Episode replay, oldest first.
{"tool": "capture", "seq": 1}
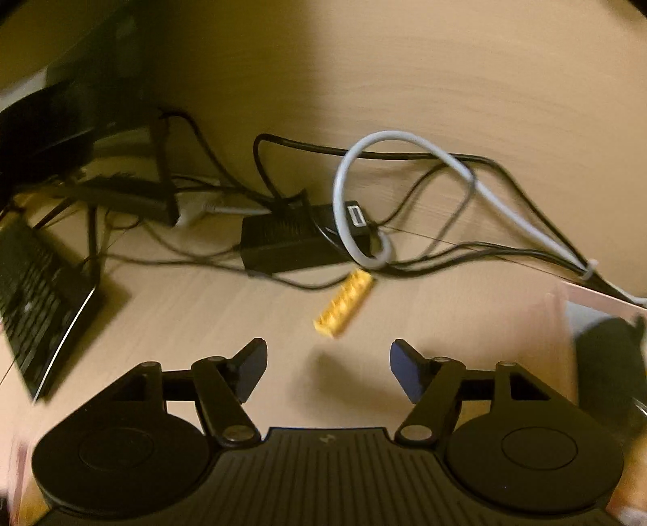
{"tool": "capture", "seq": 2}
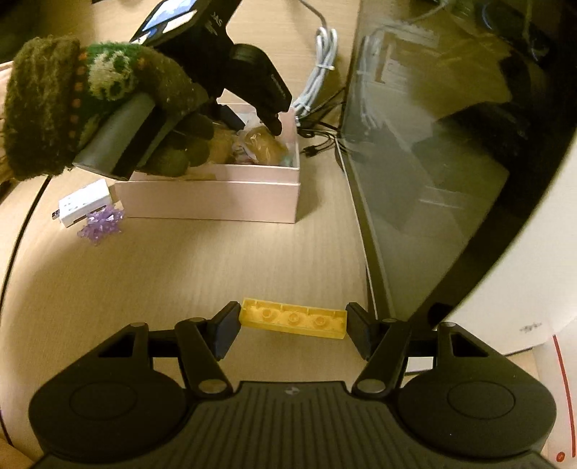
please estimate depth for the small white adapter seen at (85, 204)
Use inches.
10.2 in, roughly.

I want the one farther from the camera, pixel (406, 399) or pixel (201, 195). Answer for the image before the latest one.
The more distant is pixel (201, 195).

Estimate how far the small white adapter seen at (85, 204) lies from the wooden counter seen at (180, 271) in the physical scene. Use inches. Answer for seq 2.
Around 6.7 in, point to point.

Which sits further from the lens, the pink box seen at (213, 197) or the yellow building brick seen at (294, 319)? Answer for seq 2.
That would be the pink box.

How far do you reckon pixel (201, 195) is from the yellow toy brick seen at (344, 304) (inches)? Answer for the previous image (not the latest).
They're about 8.7 in apart.

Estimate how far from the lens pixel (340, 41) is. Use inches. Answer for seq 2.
The camera is 13.9 in from pixel (340, 41).

